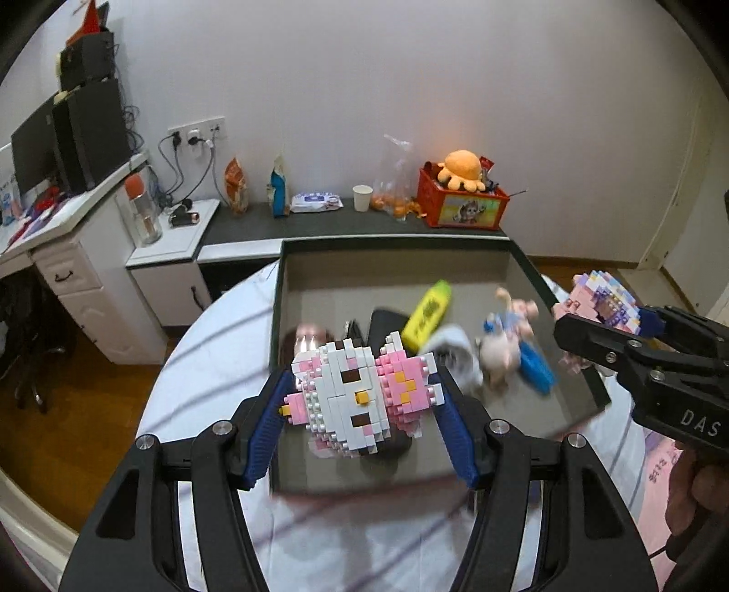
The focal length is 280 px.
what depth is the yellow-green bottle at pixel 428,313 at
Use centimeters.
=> 26.0 cm
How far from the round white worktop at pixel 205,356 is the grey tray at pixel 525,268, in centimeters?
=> 36.2 cm
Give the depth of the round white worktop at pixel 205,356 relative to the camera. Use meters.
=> 0.240 m
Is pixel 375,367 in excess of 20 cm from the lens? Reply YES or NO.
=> NO
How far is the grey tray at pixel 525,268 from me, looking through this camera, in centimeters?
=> 29.1 cm
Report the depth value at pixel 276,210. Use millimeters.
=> 967 mm
